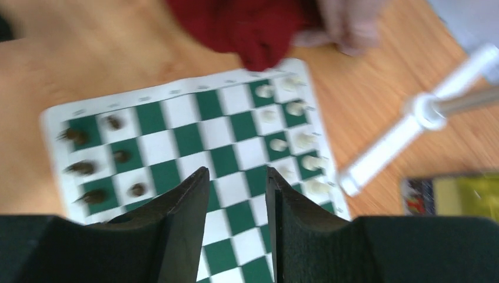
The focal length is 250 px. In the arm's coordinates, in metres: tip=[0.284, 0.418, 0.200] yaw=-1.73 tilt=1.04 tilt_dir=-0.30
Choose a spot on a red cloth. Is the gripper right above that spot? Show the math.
Red cloth: at (248, 28)
Going straight down, the gripper lands at: (210, 177)
Offset right in the image ≈ 0.035 m
Offset up in the image ≈ 0.170 m
Image right, in the arm's axes = (cos(yaw), sin(yaw)) = (cos(-1.73), sin(-1.73)) = (-0.159, -0.987)
Image up, in the arm's axes = (-sin(yaw), cos(yaw)) = (0.987, -0.159)
Move = offset right × image right + offset up × image up = 0.035 × (-0.159, -0.987) + 0.170 × (0.987, -0.159) = (0.162, -0.062) m
Target = tip + move = (0.284, 0.418) + (0.162, -0.062) = (0.446, 0.356) m
Length of the move = √(0.162² + (-0.062)²) = 0.173 m
Lined up (within 0.02 m)? 0.173 ≥ 0.02, so no
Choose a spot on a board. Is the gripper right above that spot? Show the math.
Board: at (222, 121)
Going straight down, the gripper lands at: (210, 177)
Offset right in the image ≈ 0.014 m
Offset up in the image ≈ 0.072 m
Image right, in the arm's axes = (cos(yaw), sin(yaw)) = (cos(-1.73), sin(-1.73)) = (-0.159, -0.987)
Image up, in the arm's axes = (-sin(yaw), cos(yaw)) = (0.987, -0.159)
Move = offset right × image right + offset up × image up = 0.014 × (-0.159, -0.987) + 0.072 × (0.987, -0.159) = (0.069, -0.025) m
Target = tip + move = (0.284, 0.418) + (0.069, -0.025) = (0.353, 0.393) m
Length of the move = √(0.069² + (-0.025)²) = 0.073 m
Lined up (within 0.02 m)? 0.073 ≥ 0.02, so no
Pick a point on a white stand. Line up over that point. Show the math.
White stand: at (425, 118)
Going straight down, the gripper lands at: (210, 177)
Offset right in the image ≈ 0.308 m
Offset up in the image ≈ 0.085 m
Image right, in the arm's axes = (cos(yaw), sin(yaw)) = (cos(-1.73), sin(-1.73)) = (-0.159, -0.987)
Image up, in the arm's axes = (-sin(yaw), cos(yaw)) = (0.987, -0.159)
Move = offset right × image right + offset up × image up = 0.308 × (-0.159, -0.987) + 0.085 × (0.987, -0.159) = (0.035, -0.318) m
Target = tip + move = (0.284, 0.418) + (0.035, -0.318) = (0.319, 0.100) m
Length of the move = √(0.035² + (-0.318)²) = 0.320 m
Already lined up (within 0.02 m)? 0.320 ≥ 0.02, so no
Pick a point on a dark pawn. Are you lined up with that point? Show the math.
Dark pawn: at (94, 197)
Going straight down, the gripper lands at: (210, 177)
Offset right in the image ≈ -0.130 m
Offset up in the image ≈ -0.023 m
Image right, in the arm's axes = (cos(yaw), sin(yaw)) = (cos(-1.73), sin(-1.73)) = (-0.159, -0.987)
Image up, in the arm's axes = (-sin(yaw), cos(yaw)) = (0.987, -0.159)
Move = offset right × image right + offset up × image up = -0.130 × (-0.159, -0.987) + (-0.023) × (0.987, -0.159) = (-0.002, 0.132) m
Target = tip + move = (0.284, 0.418) + (-0.002, 0.132) = (0.282, 0.550) m
Length of the move = √((-0.002)² + 0.132²) = 0.132 m
Lined up (within 0.02 m)? 0.132 ≥ 0.02, so no
